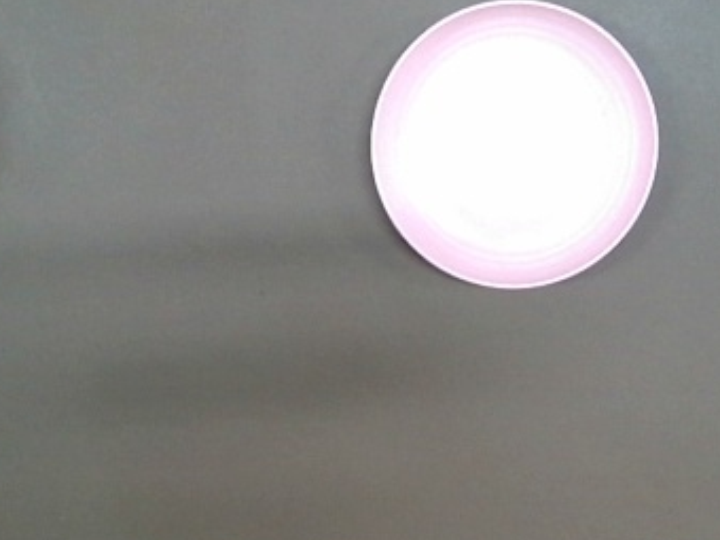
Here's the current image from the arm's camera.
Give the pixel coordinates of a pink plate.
column 515, row 142

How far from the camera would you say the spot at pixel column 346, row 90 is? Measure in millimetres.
586

